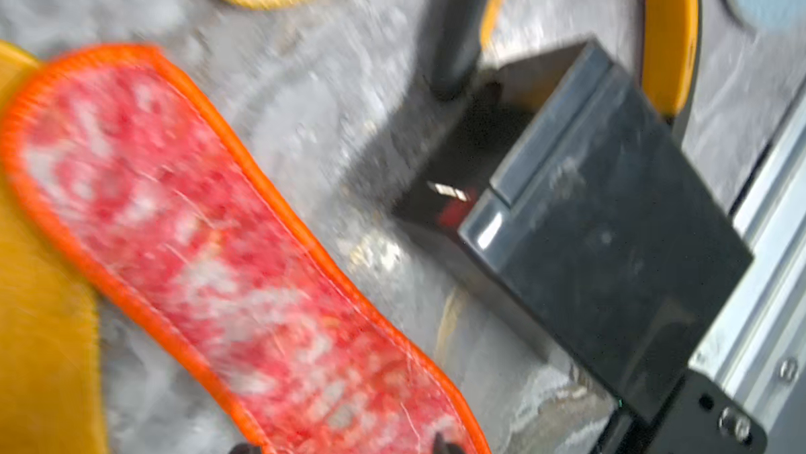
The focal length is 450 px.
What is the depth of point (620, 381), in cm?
14.8
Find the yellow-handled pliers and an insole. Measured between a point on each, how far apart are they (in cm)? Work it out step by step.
Yellow-handled pliers: pixel (478, 3), depth ≈ 14.6 cm
Insole: pixel (133, 173), depth ≈ 13.2 cm
Gap in the image plane ≈ 11.7 cm
Depth gap = 14.6 − 13.2 = 1.4 cm
Straight-line distance = √(gap in the image plane² + depth gap²) = √(11.7² + 1.4²) = 11.8 cm
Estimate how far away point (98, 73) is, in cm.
12.6
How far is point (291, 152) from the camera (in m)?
0.15
